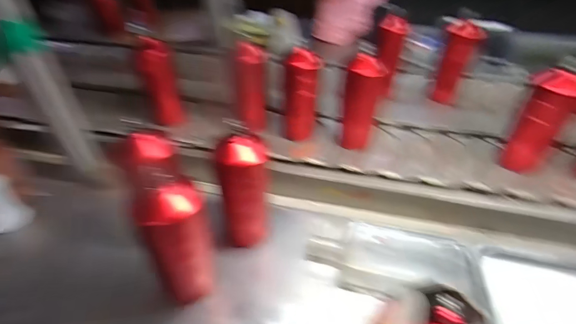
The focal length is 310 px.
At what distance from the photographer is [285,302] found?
1.533ft

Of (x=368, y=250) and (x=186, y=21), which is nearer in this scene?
(x=368, y=250)

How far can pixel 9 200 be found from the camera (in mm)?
566

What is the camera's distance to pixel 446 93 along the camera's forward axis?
0.802m

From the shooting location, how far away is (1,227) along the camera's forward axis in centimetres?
55.7

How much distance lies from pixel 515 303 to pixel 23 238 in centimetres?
80.9

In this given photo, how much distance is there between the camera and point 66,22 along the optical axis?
1452 millimetres

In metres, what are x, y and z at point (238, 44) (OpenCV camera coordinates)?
(-0.100, -0.237, 0.634)

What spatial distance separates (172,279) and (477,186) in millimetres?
546

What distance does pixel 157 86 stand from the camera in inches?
27.99

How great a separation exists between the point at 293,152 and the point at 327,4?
2.531 ft

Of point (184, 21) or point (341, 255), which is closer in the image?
point (341, 255)

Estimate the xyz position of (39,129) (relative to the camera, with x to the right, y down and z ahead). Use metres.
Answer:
(-0.521, -0.067, 0.658)

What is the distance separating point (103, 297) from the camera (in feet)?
1.564

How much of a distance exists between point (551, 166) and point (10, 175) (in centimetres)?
102.5

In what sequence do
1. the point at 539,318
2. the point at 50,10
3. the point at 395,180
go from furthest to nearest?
the point at 50,10 → the point at 395,180 → the point at 539,318

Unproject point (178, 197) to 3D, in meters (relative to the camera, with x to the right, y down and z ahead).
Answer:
(-0.126, 0.041, 0.361)

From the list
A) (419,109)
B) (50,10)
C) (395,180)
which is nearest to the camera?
(395,180)

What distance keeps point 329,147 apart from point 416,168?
0.186 meters

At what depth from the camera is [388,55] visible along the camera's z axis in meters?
0.787

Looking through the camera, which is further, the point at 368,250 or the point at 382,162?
the point at 382,162

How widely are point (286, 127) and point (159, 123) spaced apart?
308mm

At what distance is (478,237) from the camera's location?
534 millimetres
